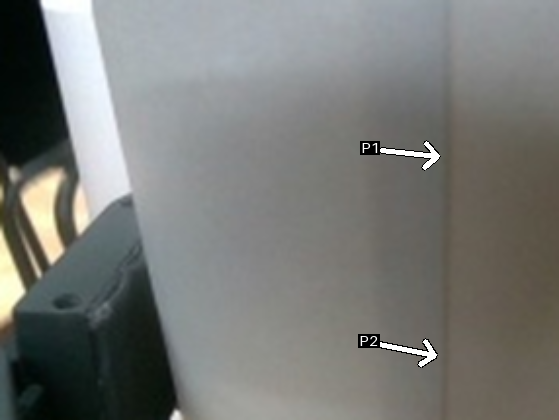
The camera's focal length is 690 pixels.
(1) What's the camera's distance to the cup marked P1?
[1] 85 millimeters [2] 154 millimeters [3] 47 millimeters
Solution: 3
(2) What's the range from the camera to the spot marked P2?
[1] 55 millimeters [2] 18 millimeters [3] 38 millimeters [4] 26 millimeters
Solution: 1
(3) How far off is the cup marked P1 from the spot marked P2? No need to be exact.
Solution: 17 millimeters
